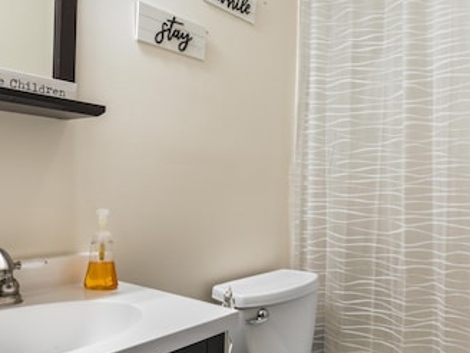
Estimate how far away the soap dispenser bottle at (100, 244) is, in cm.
101.7
